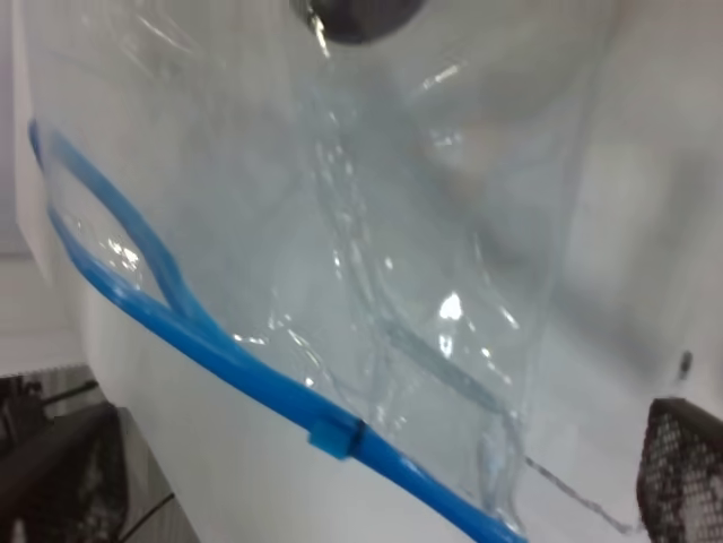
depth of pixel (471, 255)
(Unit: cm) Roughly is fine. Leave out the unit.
20
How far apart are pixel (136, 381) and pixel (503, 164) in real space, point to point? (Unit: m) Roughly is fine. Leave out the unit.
0.37
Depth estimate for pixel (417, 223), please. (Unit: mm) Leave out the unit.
217
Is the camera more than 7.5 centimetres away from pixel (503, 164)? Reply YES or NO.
YES
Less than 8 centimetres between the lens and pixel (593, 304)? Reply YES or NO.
NO
